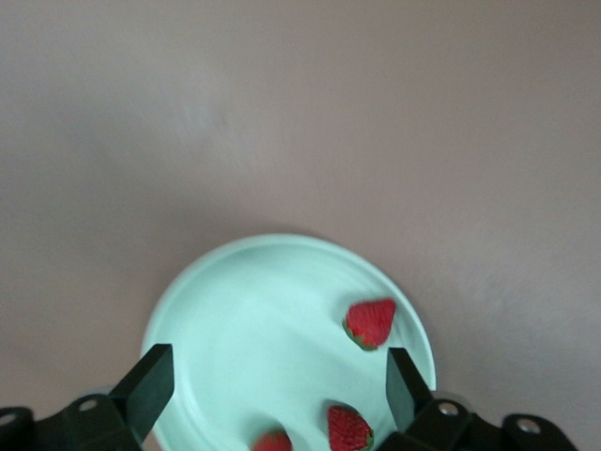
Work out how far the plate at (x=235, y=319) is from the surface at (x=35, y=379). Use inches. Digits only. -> 6.9
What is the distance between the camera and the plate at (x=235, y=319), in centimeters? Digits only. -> 26.6
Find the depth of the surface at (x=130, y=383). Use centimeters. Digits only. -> 11.7
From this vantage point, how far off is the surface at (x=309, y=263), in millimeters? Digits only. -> 254
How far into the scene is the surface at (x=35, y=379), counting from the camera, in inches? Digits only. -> 11.4
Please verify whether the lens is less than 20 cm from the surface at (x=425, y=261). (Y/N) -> N
